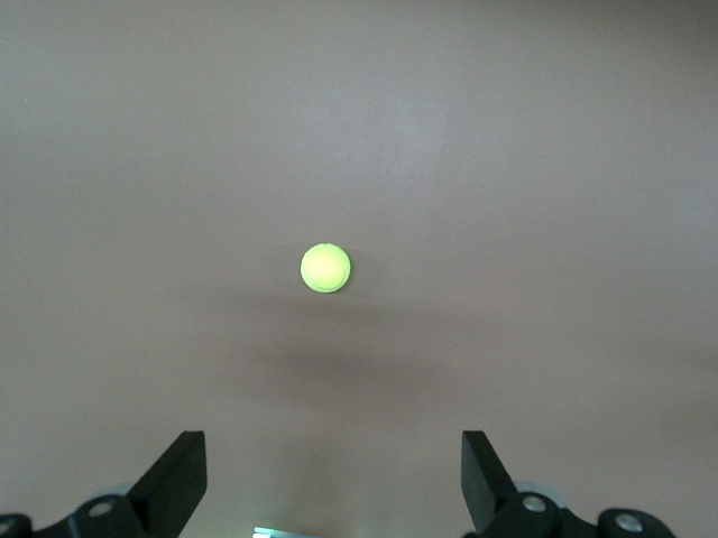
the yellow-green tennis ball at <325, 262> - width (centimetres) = 6
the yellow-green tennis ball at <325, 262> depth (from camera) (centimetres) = 56
